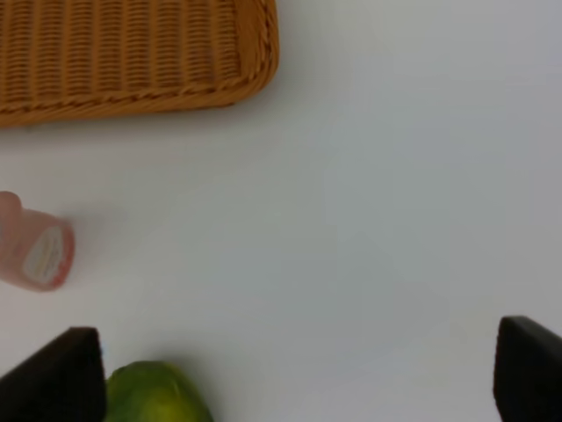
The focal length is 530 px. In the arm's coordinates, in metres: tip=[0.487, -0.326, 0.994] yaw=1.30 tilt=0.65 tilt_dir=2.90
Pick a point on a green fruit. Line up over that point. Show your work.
Green fruit: pixel (147, 391)
Where the gripper would land: (295, 354)
Error right in the image ≈ -0.089 m
Error up in the image ≈ -0.020 m
Image right, in the arm's axes = (cos(yaw), sin(yaw)) = (cos(1.30), sin(1.30)) = (0.267, 0.964)
Image up, in the arm's axes = (-sin(yaw), cos(yaw)) = (-0.964, 0.267)
Move = error right · image right + error up · image up = -0.089 · (0.267, 0.964) + (-0.020) · (-0.964, 0.267) = (-0.004, -0.091) m
Target = tip + move = (0.487, -0.326) + (-0.004, -0.091) = (0.483, -0.417) m
Length of the move = √((-0.004)² + (-0.091)²) = 0.091 m
Already lined up (within 0.02 m)? 0.091 ≥ 0.02, so no
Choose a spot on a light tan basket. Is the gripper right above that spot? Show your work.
Light tan basket: pixel (81, 59)
Where the gripper would land: (295, 354)
Error right in the image ≈ -0.174 m
Error up in the image ≈ 0.237 m
Image right, in the arm's axes = (cos(yaw), sin(yaw)) = (cos(1.30), sin(1.30)) = (0.267, 0.964)
Image up, in the arm's axes = (-sin(yaw), cos(yaw)) = (-0.964, 0.267)
Move = error right · image right + error up · image up = -0.174 · (0.267, 0.964) + 0.237 · (-0.964, 0.267) = (-0.275, -0.104) m
Target = tip + move = (0.487, -0.326) + (-0.275, -0.104) = (0.212, -0.430) m
Length of the move = √((-0.275)² + (-0.104)²) = 0.294 m
Lined up (within 0.02 m)? 0.294 ≥ 0.02, so no
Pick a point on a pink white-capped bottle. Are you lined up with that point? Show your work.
Pink white-capped bottle: pixel (36, 239)
Where the gripper would land: (295, 354)
Error right in the image ≈ -0.168 m
Error up in the image ≈ 0.074 m
Image right, in the arm's axes = (cos(yaw), sin(yaw)) = (cos(1.30), sin(1.30)) = (0.267, 0.964)
Image up, in the arm's axes = (-sin(yaw), cos(yaw)) = (-0.964, 0.267)
Move = error right · image right + error up · image up = -0.168 · (0.267, 0.964) + 0.074 · (-0.964, 0.267) = (-0.116, -0.142) m
Target = tip + move = (0.487, -0.326) + (-0.116, -0.142) = (0.371, -0.468) m
Length of the move = √((-0.116)² + (-0.142)²) = 0.183 m
Lined up (within 0.02 m)? 0.183 ≥ 0.02, so no
